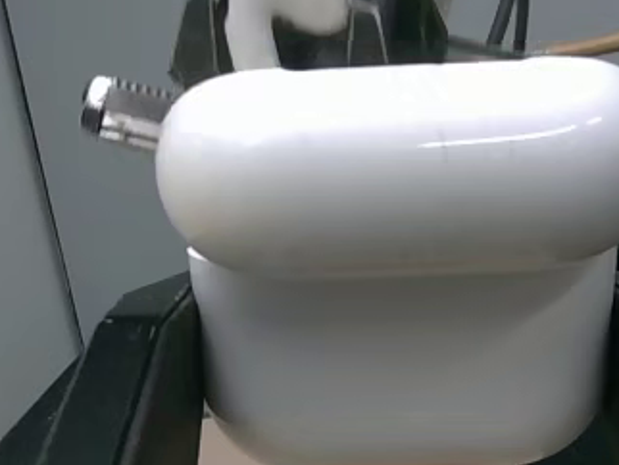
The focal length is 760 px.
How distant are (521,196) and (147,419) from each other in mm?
40

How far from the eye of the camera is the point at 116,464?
6.1 cm

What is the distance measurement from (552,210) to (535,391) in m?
0.02

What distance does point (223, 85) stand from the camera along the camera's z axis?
0.253 feet

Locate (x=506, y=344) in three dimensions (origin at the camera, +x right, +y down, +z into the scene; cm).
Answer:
(2.2, 1.3, 8.3)

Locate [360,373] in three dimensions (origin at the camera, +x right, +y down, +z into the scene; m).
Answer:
(0.006, 0.016, 0.086)

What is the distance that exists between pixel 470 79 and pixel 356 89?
0.036 feet

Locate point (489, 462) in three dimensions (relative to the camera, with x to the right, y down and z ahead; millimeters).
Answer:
(21, 27, 89)

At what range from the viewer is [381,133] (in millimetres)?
72

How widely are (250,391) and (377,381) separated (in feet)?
0.05

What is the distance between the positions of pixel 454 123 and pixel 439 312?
2.2cm

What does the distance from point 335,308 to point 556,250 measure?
0.02 meters

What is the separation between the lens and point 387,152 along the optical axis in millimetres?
71

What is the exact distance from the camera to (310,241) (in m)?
0.07

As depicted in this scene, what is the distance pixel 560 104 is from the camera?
0.07 metres

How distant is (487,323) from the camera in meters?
0.08

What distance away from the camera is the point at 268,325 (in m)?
0.09

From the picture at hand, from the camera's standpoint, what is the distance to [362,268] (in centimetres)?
7.6
